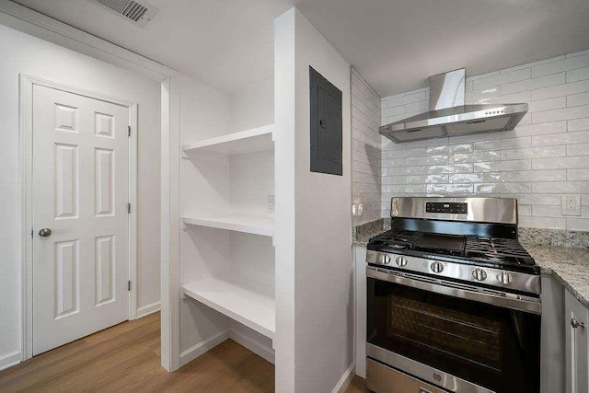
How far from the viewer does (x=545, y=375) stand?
115 centimetres

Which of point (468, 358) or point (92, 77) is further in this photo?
point (92, 77)

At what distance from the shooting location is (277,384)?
1.22m

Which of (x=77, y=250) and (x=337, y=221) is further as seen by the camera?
(x=77, y=250)

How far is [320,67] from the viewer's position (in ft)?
4.48

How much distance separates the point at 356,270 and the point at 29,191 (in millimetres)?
2540

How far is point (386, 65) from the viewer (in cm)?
167

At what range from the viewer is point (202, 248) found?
1.93m

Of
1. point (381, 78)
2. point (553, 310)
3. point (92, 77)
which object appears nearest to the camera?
point (553, 310)

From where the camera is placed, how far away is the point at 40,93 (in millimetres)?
1907

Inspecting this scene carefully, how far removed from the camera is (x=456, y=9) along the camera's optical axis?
3.80ft

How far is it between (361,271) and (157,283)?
2195 millimetres

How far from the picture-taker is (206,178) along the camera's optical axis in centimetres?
199

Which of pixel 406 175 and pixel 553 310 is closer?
pixel 553 310

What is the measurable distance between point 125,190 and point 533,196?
338 cm

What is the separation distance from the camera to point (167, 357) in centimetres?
173

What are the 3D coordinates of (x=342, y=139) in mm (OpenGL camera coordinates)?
(311, 367, -1561)

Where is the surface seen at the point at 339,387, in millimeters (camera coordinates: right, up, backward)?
(281, -1200, -1526)

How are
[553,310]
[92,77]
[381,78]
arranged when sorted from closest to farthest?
[553,310] → [381,78] → [92,77]

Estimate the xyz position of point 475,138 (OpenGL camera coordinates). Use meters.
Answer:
(1.36, 0.44, -1.82)

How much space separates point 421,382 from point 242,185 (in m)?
1.77

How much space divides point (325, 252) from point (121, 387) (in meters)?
1.60

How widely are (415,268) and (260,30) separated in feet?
5.14
